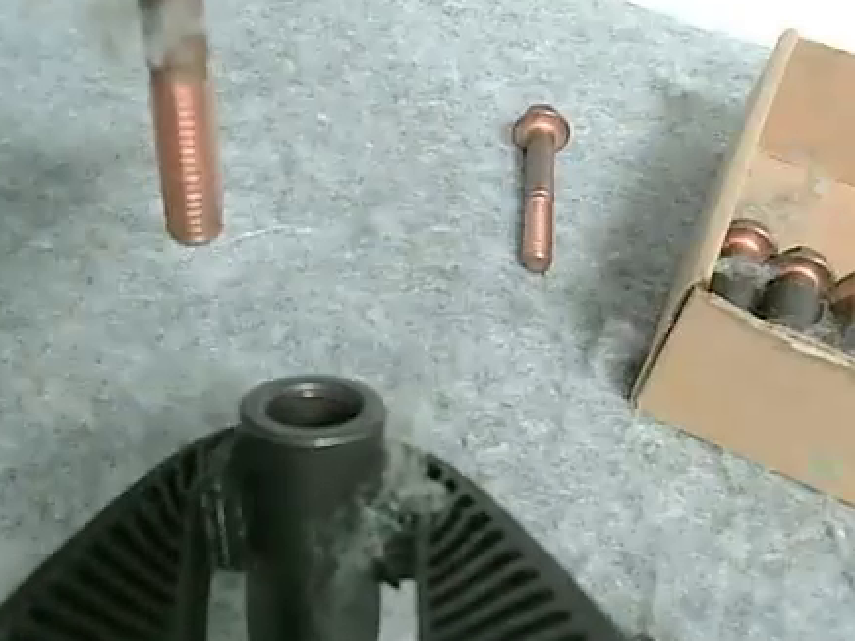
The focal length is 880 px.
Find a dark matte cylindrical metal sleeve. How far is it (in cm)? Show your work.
Position in the image: (311, 525)
Edge pixels: (246, 525), (374, 525)
Size in pixels = 374 - 246 = 128 px
True size: about 1.6 cm
Depth = focal length * true size / size in pixels = 880 * 1.6 / 128 = 11.0 cm
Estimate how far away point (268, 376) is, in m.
0.240
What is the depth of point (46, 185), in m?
0.287
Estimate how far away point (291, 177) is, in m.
0.304
